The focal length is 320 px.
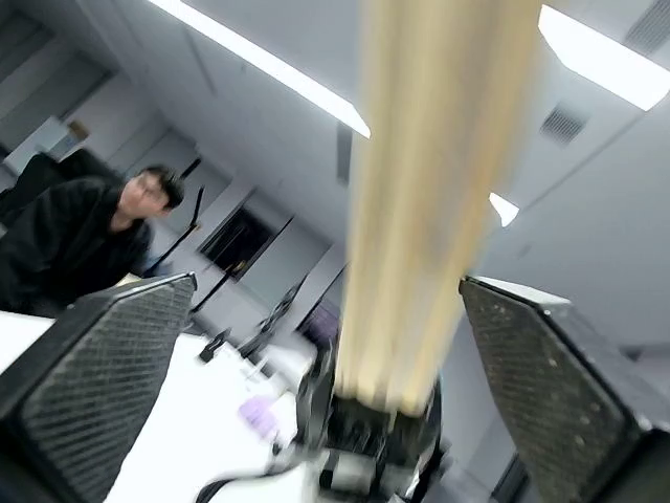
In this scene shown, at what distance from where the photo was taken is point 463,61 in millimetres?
75

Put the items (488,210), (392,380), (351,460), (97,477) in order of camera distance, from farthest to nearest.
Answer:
(351,460) → (392,380) → (488,210) → (97,477)

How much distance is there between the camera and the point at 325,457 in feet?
0.549

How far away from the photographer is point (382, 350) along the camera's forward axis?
0.383 feet

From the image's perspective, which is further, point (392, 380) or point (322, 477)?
point (322, 477)

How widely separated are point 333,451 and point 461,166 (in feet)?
0.496

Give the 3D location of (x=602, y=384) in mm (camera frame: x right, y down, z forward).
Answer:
(40, 17, 48)

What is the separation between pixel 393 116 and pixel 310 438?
0.479ft

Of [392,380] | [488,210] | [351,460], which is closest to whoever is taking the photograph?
[488,210]

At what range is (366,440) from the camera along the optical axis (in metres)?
0.162

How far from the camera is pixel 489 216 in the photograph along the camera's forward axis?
90 mm

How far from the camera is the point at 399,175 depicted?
0.088 meters

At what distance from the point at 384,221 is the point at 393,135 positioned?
0.023 meters

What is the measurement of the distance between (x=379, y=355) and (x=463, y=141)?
0.076m

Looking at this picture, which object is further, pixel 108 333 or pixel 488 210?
pixel 488 210

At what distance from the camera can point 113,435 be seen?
6.1cm

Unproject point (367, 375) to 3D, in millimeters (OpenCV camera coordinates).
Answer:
(13, 42, 124)

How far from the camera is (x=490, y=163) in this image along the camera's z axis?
85 mm

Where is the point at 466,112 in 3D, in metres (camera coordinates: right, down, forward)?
(0.033, -0.039, 0.080)

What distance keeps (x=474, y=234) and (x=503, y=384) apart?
4.1 cm

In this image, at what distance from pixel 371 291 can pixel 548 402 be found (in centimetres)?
5.7

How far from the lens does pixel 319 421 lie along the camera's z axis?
143mm

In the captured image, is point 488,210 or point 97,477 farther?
point 488,210
